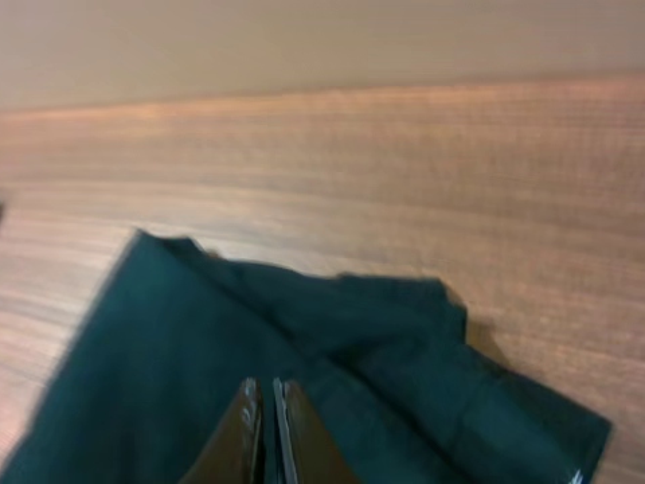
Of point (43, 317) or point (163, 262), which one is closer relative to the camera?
point (163, 262)

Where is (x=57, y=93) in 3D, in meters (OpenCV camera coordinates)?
(-0.297, -0.166, 0.456)

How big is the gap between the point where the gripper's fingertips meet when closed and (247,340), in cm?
16.7

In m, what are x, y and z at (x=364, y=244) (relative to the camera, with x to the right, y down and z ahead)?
(0.025, 0.001, 0.267)

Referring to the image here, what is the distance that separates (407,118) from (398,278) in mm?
120

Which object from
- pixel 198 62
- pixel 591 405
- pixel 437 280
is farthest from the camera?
pixel 198 62

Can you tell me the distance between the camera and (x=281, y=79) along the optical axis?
344 mm

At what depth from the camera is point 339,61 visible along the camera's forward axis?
0.31m

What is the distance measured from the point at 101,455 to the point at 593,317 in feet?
0.91

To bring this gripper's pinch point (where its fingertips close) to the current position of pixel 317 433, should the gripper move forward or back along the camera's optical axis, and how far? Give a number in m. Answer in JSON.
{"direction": "back", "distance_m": 0.026}

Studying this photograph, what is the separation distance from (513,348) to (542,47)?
0.17m

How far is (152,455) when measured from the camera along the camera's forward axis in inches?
9.66

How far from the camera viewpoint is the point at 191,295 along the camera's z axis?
0.28m

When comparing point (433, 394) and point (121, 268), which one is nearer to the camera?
point (433, 394)

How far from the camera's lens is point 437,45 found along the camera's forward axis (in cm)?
27.8

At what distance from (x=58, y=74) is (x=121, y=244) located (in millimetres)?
223

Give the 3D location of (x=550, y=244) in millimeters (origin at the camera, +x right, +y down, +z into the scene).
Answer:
(115, 1, 233)

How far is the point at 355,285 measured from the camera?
24.9 cm

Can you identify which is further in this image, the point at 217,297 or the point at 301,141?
the point at 301,141

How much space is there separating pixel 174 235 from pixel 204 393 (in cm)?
12.4

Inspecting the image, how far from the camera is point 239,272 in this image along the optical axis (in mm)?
274

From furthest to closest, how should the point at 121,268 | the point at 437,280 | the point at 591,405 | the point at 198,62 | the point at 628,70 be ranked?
the point at 198,62 → the point at 121,268 → the point at 628,70 → the point at 437,280 → the point at 591,405

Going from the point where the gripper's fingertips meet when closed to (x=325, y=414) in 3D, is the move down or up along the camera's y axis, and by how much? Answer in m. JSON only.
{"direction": "down", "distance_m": 0.054}

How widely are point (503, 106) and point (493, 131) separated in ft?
0.06

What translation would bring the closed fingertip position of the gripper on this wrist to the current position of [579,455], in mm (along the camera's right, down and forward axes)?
(109, 48, 85)

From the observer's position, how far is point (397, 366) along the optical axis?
0.741 feet

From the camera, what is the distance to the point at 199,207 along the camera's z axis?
0.33 m
